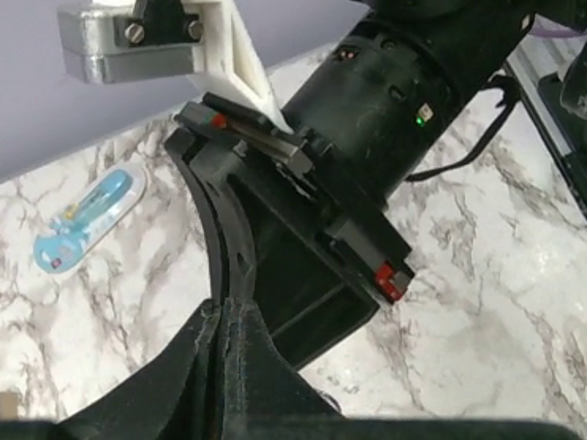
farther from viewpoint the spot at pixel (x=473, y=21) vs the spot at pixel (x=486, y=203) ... The spot at pixel (x=486, y=203)
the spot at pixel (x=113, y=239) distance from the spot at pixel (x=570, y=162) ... 49.5 cm
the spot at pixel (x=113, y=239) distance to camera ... 72.0 cm
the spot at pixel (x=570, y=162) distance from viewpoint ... 60.4 cm
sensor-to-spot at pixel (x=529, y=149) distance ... 62.5 cm
